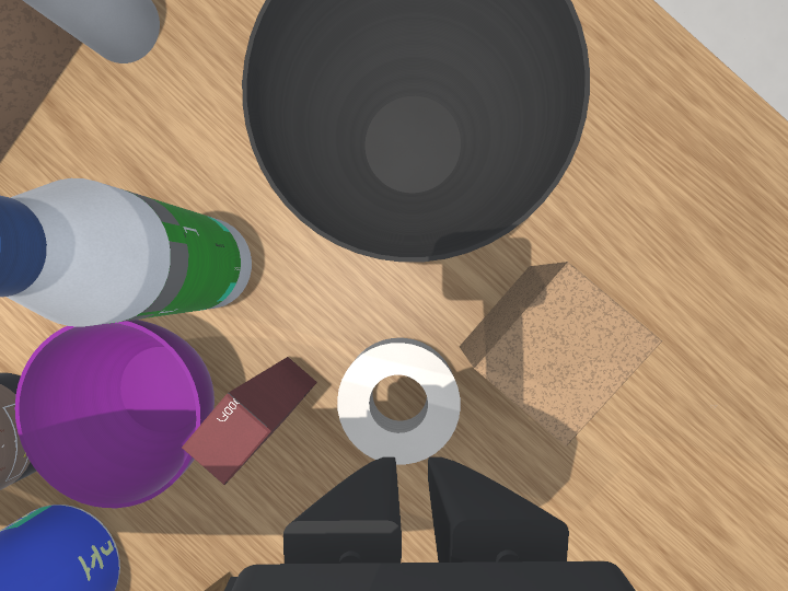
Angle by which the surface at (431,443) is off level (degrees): 0
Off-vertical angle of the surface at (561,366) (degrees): 90
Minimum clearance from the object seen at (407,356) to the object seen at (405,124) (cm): 5
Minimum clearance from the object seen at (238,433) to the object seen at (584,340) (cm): 9
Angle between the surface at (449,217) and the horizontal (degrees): 50
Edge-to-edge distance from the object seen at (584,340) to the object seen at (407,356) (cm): 1
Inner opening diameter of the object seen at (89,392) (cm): 9
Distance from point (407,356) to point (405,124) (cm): 13
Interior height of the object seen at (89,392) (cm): 4
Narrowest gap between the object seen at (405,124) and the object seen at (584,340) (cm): 3
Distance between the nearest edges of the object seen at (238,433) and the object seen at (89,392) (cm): 1
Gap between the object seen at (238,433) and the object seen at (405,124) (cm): 7
